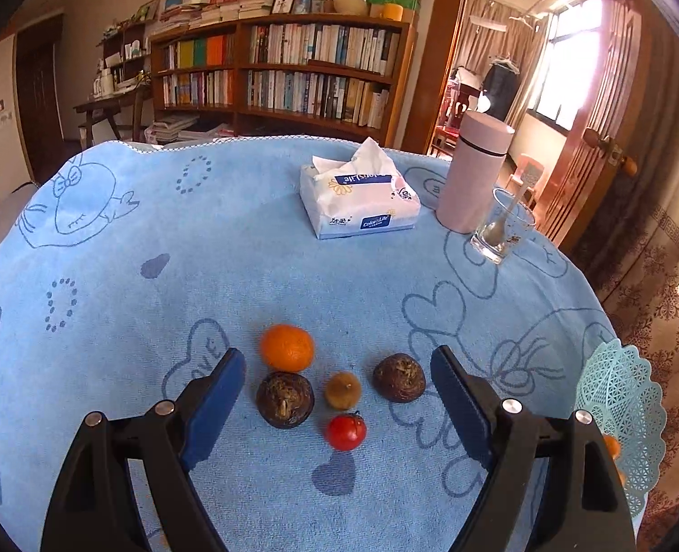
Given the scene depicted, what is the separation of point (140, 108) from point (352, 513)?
86.08 inches

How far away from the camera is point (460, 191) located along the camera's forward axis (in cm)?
31.4

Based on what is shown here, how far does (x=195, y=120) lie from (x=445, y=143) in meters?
2.248

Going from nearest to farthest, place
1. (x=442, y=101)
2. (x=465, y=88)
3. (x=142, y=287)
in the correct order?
(x=142, y=287) < (x=442, y=101) < (x=465, y=88)

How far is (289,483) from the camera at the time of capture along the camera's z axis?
0.480 feet

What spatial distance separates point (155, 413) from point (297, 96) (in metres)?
1.411

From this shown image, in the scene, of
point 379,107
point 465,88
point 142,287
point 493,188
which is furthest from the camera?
point 465,88

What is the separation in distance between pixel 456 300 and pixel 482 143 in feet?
0.582

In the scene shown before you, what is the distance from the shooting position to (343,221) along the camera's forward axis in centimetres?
28.6

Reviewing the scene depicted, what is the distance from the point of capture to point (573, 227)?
1.794 feet

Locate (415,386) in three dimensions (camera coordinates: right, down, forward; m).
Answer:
(0.056, 0.081, 0.189)

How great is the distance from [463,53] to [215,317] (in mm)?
5279

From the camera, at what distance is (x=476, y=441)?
6.5cm

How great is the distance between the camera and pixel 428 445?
0.569 ft

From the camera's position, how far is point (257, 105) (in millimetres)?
1225

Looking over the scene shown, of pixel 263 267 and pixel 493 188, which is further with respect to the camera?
pixel 493 188

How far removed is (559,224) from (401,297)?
83.5 centimetres

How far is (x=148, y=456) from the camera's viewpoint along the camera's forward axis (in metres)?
0.047

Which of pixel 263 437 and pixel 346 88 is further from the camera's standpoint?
pixel 346 88

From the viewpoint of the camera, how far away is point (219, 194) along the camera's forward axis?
0.321m

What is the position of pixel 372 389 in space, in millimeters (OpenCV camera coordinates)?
(25, 87, 201)

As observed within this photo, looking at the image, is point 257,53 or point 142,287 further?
point 257,53

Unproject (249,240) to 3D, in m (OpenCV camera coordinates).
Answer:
(-0.094, -0.037, 0.279)
